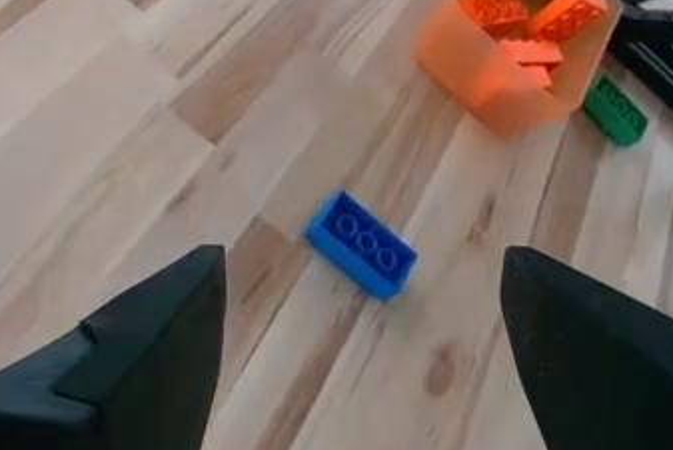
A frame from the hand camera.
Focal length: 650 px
Prompt: Depth relative to the camera, the green block at (614,111) vs the blue block at (346,233): closer or farther?
Response: Farther.

Prompt: From the camera's view, to reach the blue block at (346,233), which way must the green block at (614,111) travel horizontally?
Response: Left.

Prompt: When the blue block at (346,233) is moved to the orange block at (578,7), does it go right or left in the photo?
Response: Right.

Prompt: To get the blue block at (346,233) to the orange block at (578,7), which way does it have to go in the frame: down or up?
Response: Up.

Prompt: Toward the green block at (614,111) in the image: is the orange block at (578,7) moved up or down?
Response: Down.

Prompt: Is the blue block at (346,233) narrower than a width of 0.02 meters?
Response: No.

